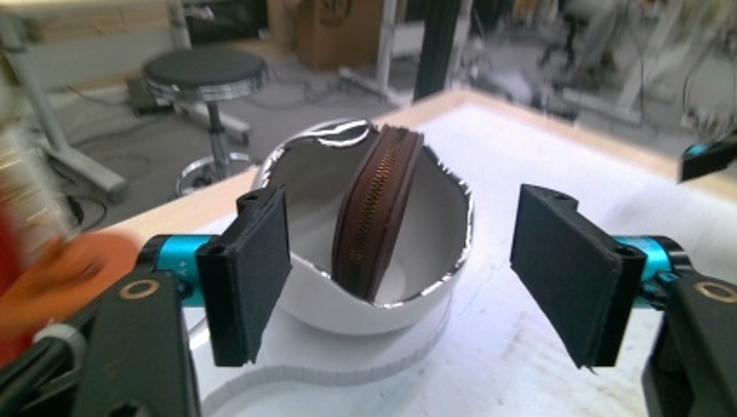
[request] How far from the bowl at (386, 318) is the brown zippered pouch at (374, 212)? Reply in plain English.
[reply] Just about 0.06 m.
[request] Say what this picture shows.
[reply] The picture shows a robot gripper's black fingers on either side of a white bowl holding a brown zippered pouch, in a cluttered workspace.
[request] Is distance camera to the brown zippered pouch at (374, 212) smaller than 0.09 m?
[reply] no
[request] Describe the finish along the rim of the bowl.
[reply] The rim is shiny and silvery, with an uneven, crinkled look like foil.
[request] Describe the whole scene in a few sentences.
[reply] A brown zippered pouch stands upright in a white bowl with a shiny silver rim, on a light-coloured tabletop between two black gripper fingers. A blurry red and orange object is at the left edge. Behind the table are a round black stool, a cardboard box and table legs on a grey floor with cables.
